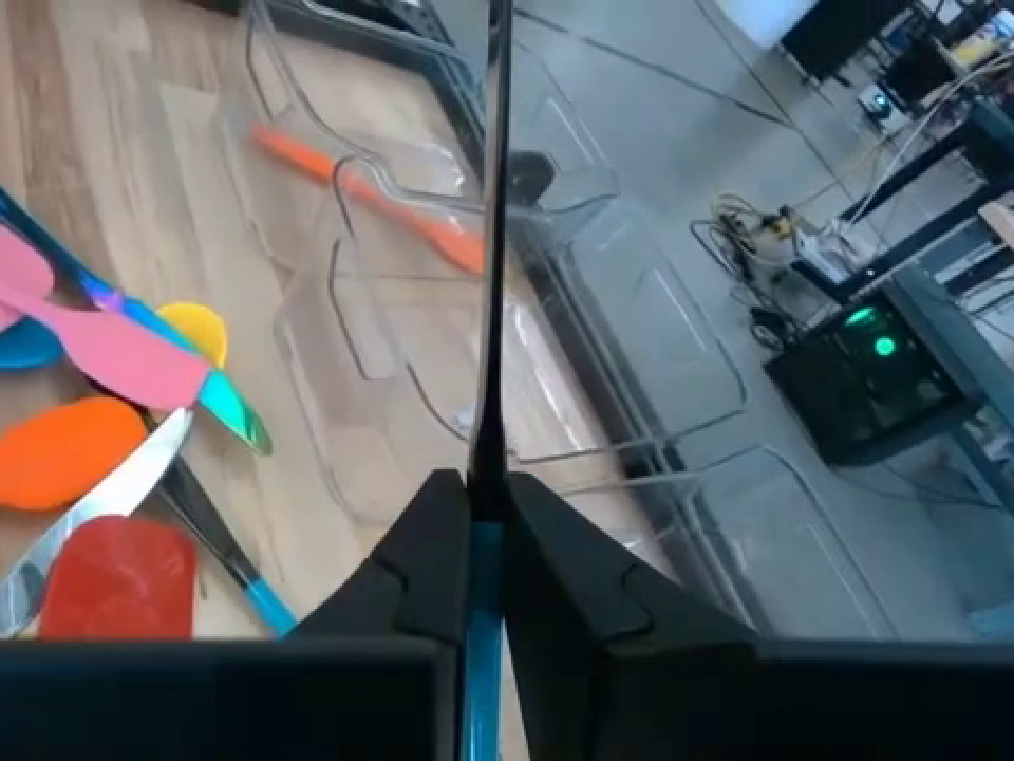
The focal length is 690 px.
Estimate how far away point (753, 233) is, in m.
3.47
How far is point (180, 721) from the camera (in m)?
0.04
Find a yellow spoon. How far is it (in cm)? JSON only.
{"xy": [195, 318], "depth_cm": 35.6}
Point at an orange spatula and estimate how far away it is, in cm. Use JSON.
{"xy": [53, 455], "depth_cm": 27.8}
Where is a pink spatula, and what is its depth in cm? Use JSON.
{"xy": [153, 373], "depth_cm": 31.8}
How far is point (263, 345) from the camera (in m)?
0.39
